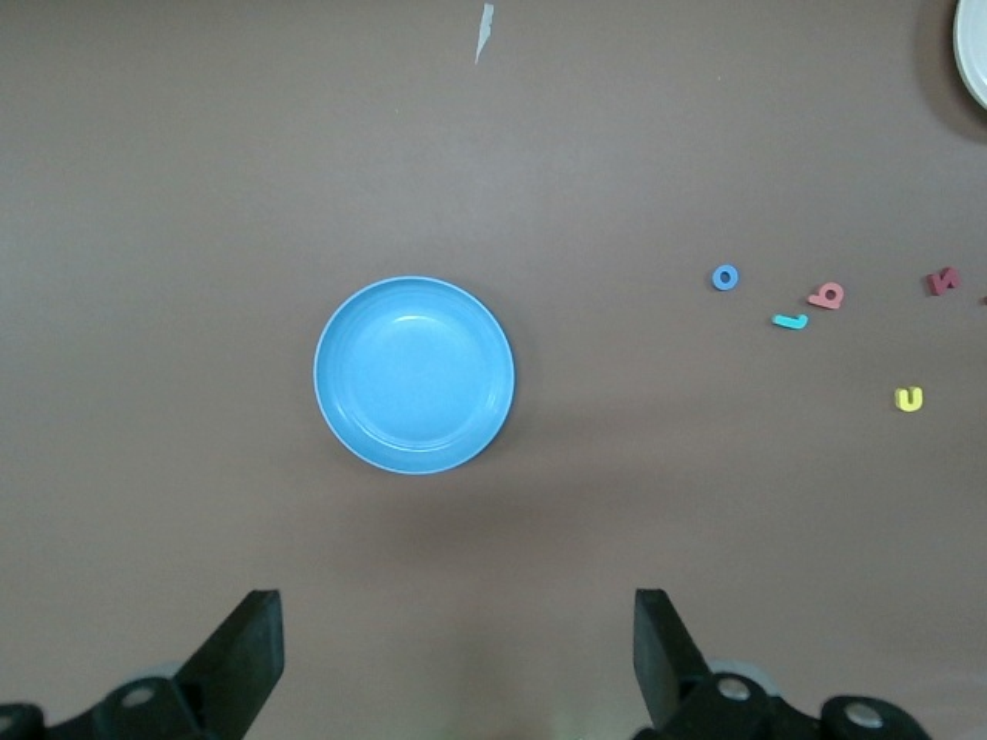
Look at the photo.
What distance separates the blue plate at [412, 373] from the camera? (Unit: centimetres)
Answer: Looks like 60.5 centimetres.
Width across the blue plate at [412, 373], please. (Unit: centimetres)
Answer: I'd put it at 19.7 centimetres.
